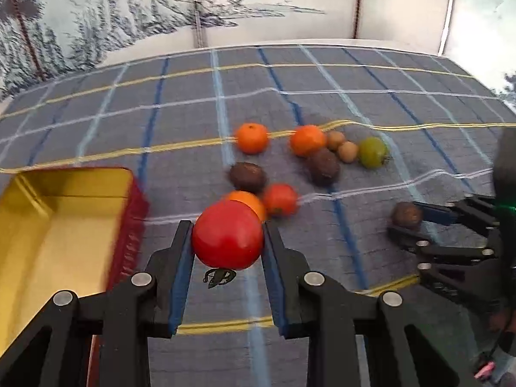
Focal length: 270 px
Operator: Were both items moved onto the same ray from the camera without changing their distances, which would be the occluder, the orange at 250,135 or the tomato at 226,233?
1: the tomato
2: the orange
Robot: 1
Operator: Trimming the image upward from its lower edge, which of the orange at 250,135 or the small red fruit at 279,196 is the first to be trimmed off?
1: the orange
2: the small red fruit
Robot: 2
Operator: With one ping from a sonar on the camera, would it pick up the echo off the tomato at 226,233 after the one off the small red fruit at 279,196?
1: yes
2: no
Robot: 2
